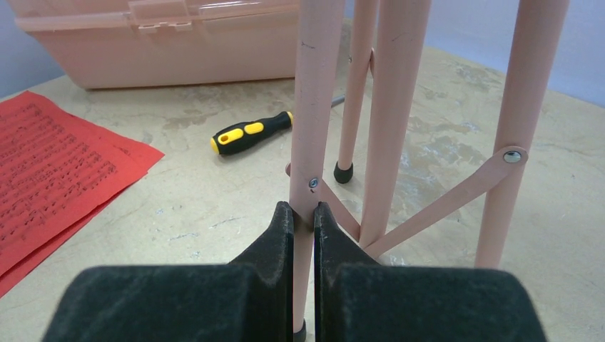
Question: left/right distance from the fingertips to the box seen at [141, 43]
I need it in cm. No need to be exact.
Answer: 22cm left

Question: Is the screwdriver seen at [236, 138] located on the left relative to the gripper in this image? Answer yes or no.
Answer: yes

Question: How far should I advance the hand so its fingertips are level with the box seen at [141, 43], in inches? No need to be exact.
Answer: 12in

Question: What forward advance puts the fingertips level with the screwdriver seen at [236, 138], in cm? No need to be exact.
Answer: 17cm

